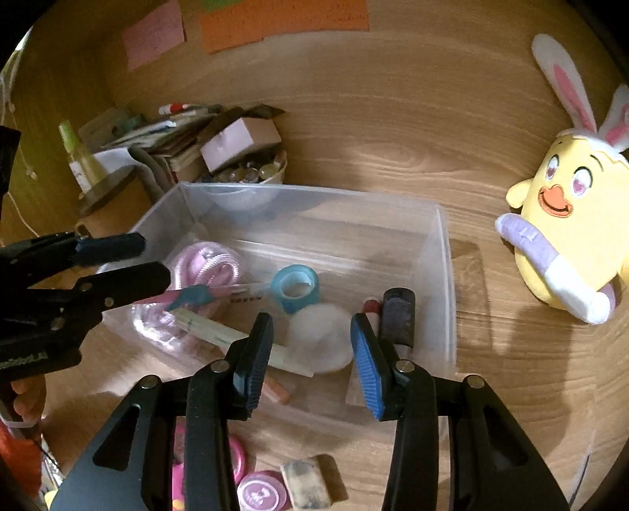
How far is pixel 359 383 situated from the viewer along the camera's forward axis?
153 millimetres

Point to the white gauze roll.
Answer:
(320, 338)

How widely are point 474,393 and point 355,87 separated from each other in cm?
28.0

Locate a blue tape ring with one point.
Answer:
(295, 287)

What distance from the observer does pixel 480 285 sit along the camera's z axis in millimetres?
196

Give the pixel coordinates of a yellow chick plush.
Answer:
(566, 232)

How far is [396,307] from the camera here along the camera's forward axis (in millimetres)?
162

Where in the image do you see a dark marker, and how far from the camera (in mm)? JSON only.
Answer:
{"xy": [397, 318], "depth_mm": 158}

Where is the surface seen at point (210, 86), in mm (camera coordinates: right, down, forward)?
(-136, -240, 248)

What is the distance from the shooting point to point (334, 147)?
0.906 ft

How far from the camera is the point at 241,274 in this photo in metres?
0.213

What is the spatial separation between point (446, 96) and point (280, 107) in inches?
7.71

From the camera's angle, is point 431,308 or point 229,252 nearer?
point 431,308

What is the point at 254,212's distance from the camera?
0.739 feet

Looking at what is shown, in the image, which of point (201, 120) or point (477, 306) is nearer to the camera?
point (477, 306)

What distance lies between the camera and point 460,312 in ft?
0.595

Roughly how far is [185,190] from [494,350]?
0.335 m

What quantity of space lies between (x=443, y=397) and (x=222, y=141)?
0.934ft

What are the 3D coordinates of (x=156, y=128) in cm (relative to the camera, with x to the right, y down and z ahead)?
(-17.6, -15.4, 20.8)

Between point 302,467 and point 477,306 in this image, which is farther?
point 477,306

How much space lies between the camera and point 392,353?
0.085m
